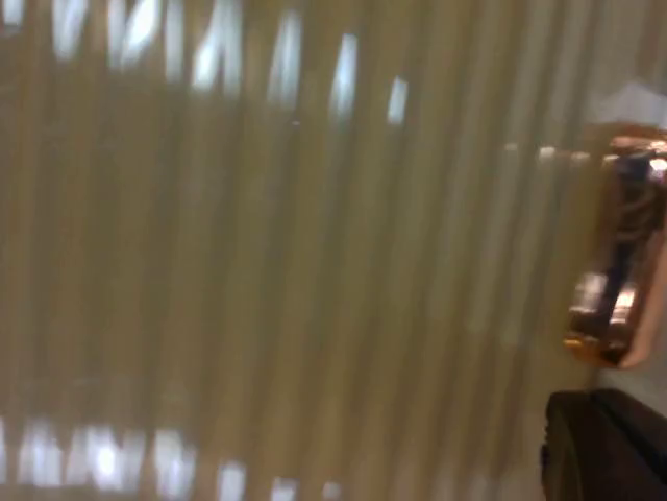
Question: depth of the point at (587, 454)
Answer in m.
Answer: 0.094

